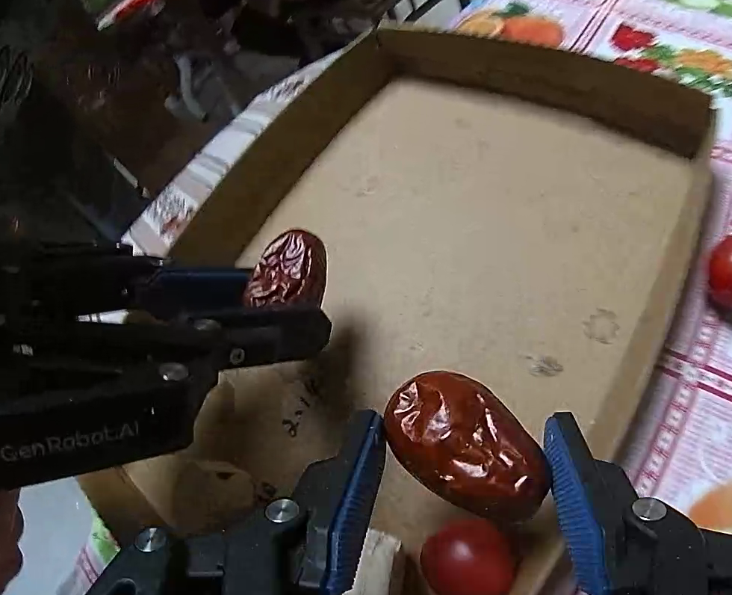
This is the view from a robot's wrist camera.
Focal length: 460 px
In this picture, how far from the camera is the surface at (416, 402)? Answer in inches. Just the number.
4.6
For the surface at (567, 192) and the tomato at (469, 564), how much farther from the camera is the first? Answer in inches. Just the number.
2.9
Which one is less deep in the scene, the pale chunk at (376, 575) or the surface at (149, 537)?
surface at (149, 537)
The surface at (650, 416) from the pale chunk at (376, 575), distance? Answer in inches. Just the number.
4.5
